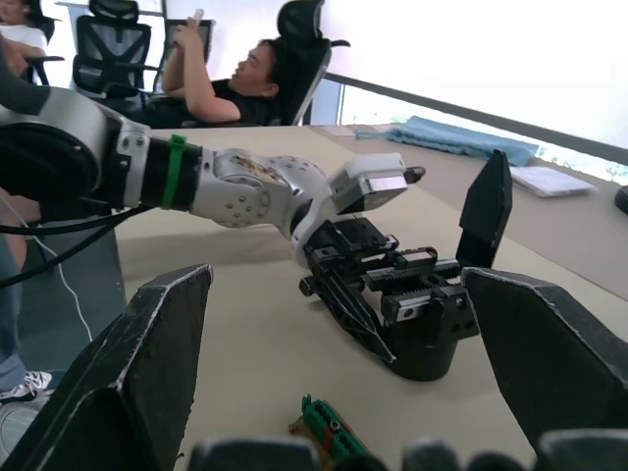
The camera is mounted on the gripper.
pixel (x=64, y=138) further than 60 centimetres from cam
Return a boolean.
False
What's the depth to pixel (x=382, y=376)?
Around 23.5 centimetres
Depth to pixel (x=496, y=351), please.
Around 9.0 centimetres
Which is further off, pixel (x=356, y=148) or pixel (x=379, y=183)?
Pixel (x=356, y=148)
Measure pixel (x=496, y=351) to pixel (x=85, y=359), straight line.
Around 8.4 centimetres
